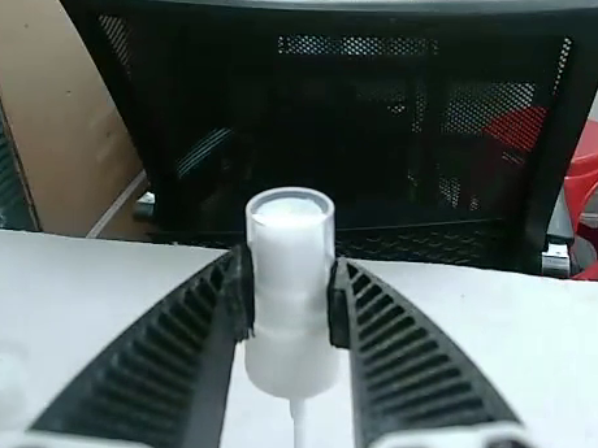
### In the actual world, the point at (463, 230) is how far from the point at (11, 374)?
around 47.6 cm

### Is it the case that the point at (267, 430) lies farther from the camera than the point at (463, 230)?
no

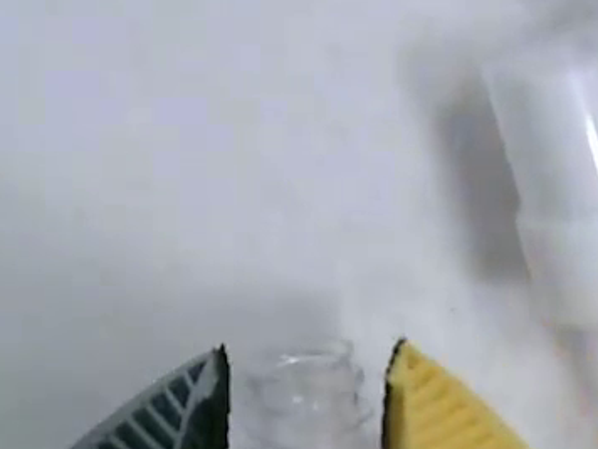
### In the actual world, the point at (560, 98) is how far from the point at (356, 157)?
around 3.6 cm

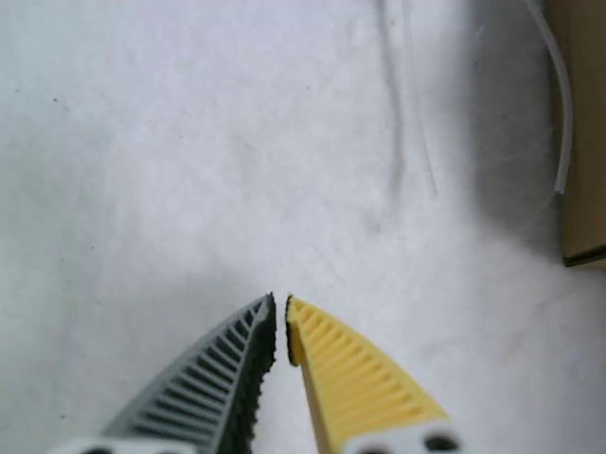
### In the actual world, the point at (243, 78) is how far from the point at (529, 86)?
around 11.6 cm

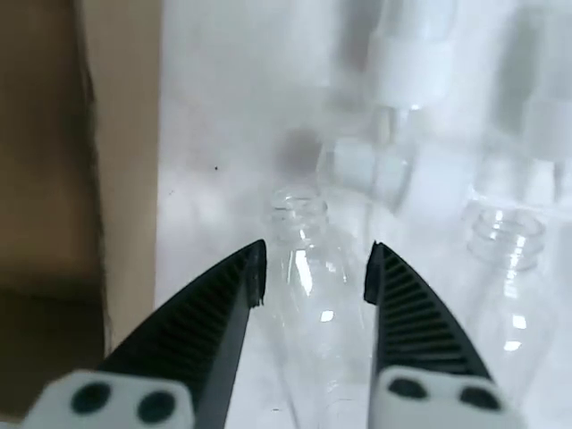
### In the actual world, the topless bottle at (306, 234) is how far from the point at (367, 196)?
around 2.8 cm

